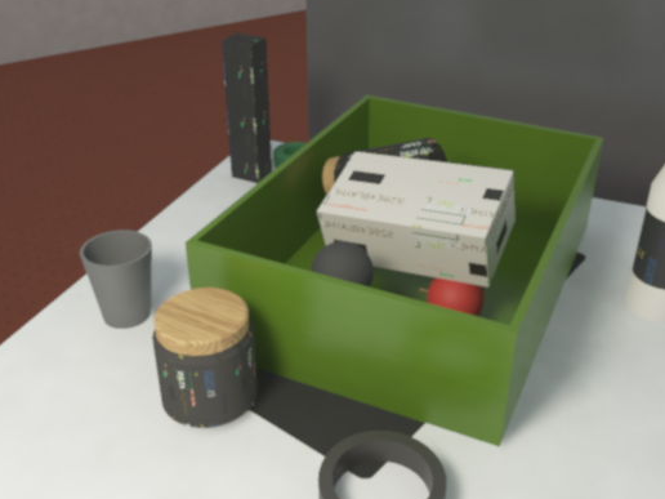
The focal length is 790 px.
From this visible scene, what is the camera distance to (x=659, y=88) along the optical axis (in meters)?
1.150

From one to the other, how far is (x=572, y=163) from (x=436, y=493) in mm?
485

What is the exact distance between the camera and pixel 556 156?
92.7 cm

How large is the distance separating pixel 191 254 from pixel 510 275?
1.185 feet

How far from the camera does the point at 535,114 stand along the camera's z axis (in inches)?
48.93

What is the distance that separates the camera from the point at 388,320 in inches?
25.33

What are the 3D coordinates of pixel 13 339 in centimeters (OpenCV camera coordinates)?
(-31.0, 8.8, 78.2)

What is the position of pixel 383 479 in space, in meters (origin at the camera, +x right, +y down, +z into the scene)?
(0.041, 0.183, 0.631)

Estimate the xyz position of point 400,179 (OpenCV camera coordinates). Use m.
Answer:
(0.067, -0.069, 0.781)

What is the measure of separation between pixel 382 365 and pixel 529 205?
396mm

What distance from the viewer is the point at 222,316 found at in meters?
0.654

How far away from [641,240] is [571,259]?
101 millimetres

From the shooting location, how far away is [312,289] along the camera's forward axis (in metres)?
0.664

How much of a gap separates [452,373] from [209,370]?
0.196 meters

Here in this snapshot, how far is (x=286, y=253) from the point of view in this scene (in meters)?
0.885

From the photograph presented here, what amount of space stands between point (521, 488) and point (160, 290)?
16.88 inches

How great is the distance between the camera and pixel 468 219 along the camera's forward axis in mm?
720

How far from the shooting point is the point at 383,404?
69.3 centimetres

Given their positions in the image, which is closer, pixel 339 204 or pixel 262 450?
pixel 262 450
